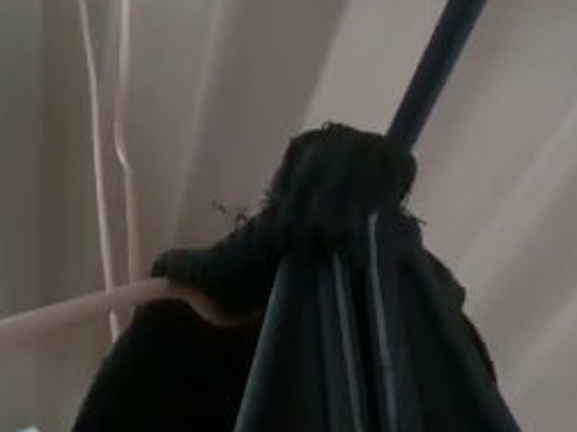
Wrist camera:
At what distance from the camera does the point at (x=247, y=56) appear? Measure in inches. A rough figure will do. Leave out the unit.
31
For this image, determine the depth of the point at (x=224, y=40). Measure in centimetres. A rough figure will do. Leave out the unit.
79
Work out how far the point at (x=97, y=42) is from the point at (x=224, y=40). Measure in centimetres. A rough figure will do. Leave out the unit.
13
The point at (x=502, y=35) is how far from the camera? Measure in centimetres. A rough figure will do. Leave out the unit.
74
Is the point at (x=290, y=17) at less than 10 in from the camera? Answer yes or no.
no
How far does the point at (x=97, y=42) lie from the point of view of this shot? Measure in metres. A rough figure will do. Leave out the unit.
0.78
